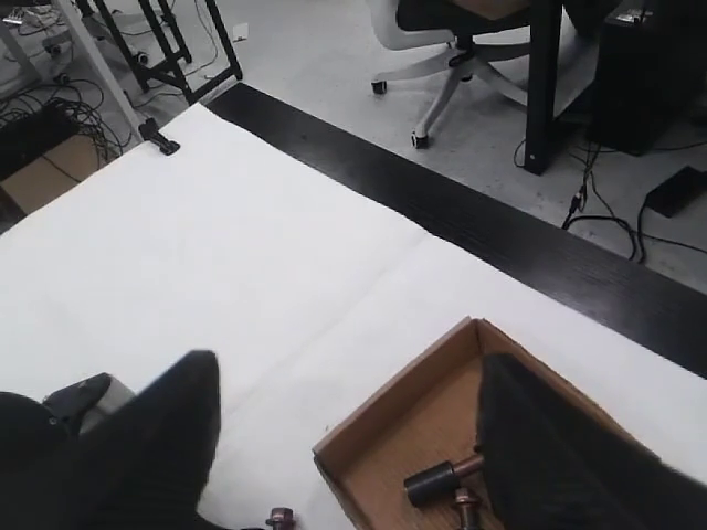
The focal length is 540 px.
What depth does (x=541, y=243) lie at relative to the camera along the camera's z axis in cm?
49.5

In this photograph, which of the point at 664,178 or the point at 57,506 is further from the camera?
the point at 664,178

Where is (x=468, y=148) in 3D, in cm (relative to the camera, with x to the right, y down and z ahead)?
(37.0, -30.3, 176.5)

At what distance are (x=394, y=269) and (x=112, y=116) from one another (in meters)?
2.139

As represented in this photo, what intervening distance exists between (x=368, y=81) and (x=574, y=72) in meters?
0.779

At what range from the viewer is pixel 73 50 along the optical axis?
287.3 centimetres

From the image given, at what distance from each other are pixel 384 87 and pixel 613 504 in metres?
2.091

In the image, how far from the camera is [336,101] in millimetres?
2105

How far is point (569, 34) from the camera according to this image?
1877mm

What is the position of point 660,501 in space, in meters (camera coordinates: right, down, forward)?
(0.037, 0.032, 0.066)

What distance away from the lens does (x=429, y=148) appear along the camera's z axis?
1.804 m

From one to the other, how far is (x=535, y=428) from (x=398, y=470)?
0.317 m

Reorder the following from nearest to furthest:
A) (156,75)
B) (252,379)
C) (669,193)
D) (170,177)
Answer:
(252,379) < (170,177) < (669,193) < (156,75)

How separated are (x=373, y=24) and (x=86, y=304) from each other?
1278 millimetres

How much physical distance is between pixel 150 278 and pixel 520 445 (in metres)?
0.520

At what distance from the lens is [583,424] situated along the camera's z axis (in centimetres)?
8.8

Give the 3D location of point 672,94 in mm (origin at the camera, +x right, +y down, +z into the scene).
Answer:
(911, -423, 1570)

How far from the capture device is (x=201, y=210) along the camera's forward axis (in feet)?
2.022

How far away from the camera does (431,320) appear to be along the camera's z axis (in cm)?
46.0

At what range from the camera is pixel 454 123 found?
6.126 feet

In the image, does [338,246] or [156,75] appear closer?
[338,246]

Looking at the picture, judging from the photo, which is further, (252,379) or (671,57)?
(671,57)

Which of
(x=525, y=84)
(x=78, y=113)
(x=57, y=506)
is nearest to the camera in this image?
(x=57, y=506)
